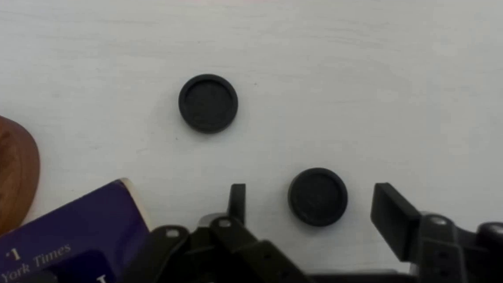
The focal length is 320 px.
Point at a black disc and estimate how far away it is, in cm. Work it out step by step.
Position in the image: (208, 101)
Edges: (178, 103), (237, 103)
Span in the image = 237 - 178 = 59 px
True span: about 3.0 cm
Depth = focal length * true span / span in the image = 320 * 3.0 / 59 = 16.3 cm
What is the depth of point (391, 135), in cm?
18.4
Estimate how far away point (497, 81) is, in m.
0.196
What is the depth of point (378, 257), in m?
0.174
